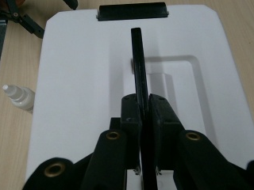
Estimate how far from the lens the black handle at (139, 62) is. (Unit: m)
It's roughly 0.108 meters from the lens.

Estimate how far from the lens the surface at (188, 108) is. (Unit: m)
It's roughly 0.141 meters from the lens.

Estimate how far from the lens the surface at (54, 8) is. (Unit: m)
It's roughly 0.363 meters from the lens.

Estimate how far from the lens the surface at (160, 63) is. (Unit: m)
It's roughly 0.158 meters from the lens.

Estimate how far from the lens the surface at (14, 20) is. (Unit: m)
It's roughly 0.259 meters from the lens.

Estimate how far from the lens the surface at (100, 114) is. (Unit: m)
It's roughly 0.125 meters from the lens.

